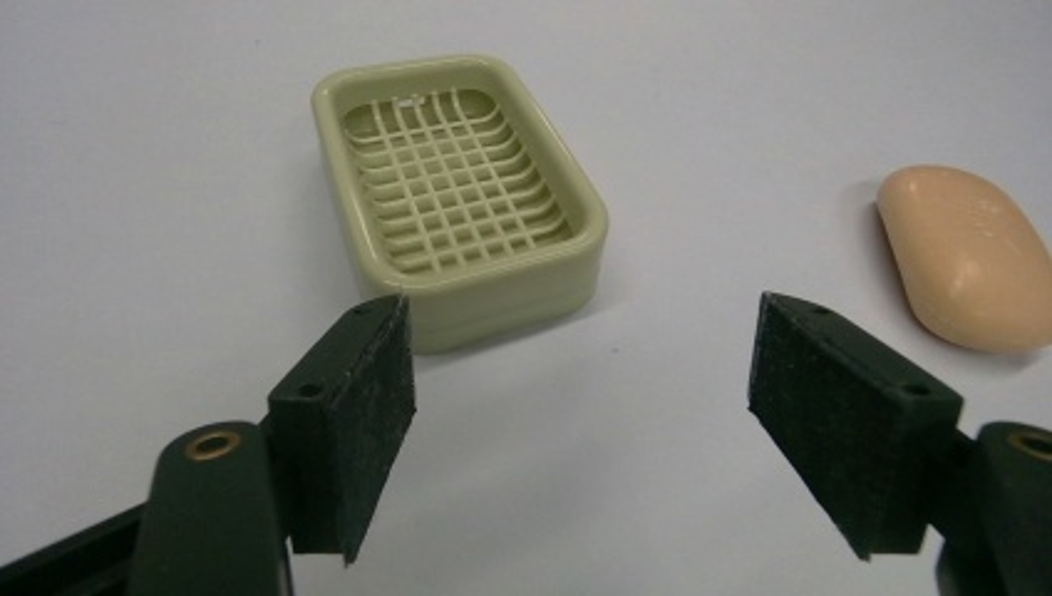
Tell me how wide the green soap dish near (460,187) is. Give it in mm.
Around 86 mm, I'd say.
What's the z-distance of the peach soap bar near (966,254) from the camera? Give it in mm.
The depth is 199 mm.
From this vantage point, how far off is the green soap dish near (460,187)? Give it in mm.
The camera is 209 mm from the green soap dish near (460,187).
